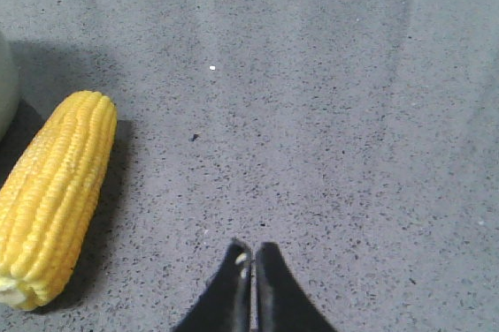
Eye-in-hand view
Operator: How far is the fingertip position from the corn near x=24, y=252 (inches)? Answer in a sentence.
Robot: It measures 5.8 in.
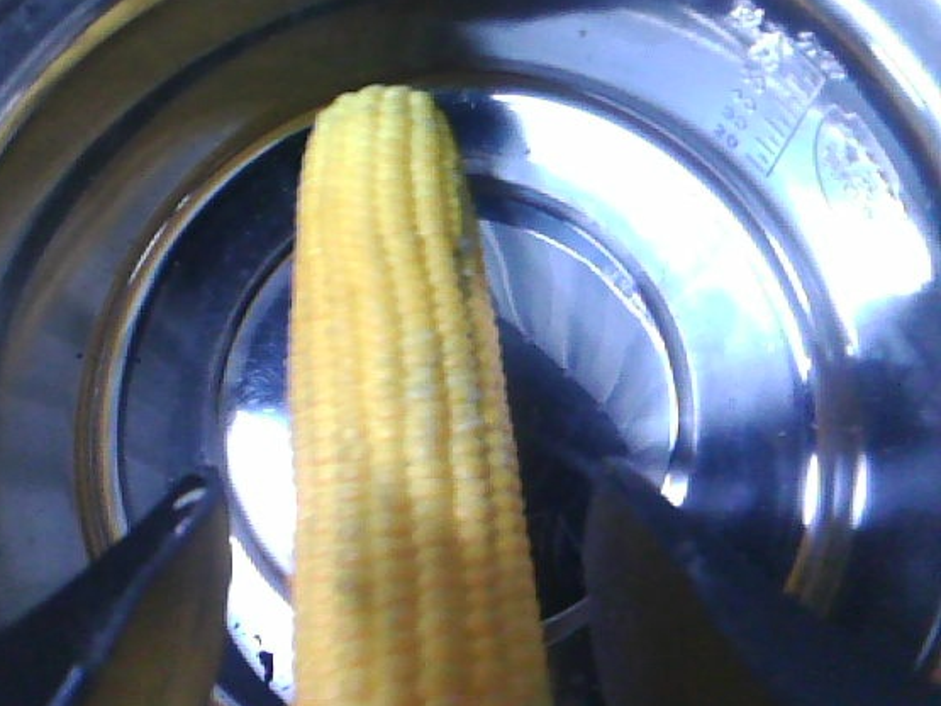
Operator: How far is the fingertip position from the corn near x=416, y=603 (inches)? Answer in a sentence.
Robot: It measures 0.8 in.
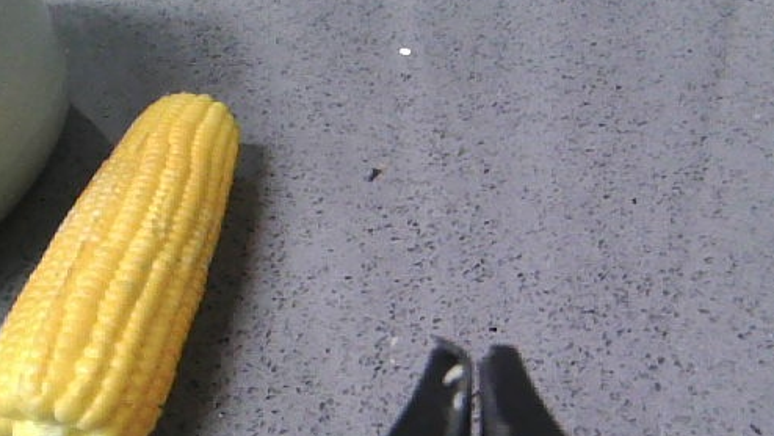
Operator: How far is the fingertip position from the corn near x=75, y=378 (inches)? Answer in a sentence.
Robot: It measures 5.9 in.
